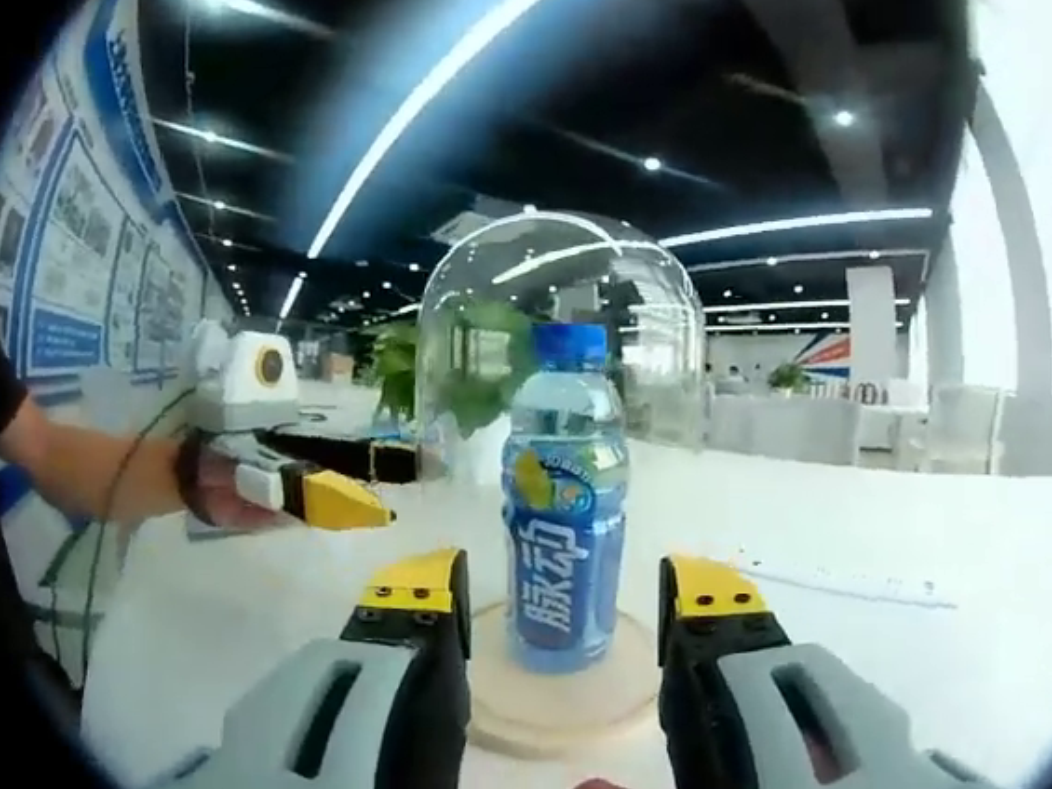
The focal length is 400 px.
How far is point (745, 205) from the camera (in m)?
3.47
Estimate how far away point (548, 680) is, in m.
0.18
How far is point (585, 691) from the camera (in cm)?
17.2
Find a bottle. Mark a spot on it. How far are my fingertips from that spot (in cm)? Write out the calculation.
Where the fingertips would meet: at (598, 528), depth ≈ 12.8 cm
Bottle: at (568, 443), depth ≈ 18.9 cm
Ahead = object depth - fingertip depth = 18.9 - 12.8 = 6.1 cm
Right of the fingertips ≈ -1.0 cm
Down from the fingertips ≈ -1.8 cm
Total distance = √(ahead² + right² + down²) = √(6.1² + (-1.0)² + (-1.8)²) = 6.4 cm
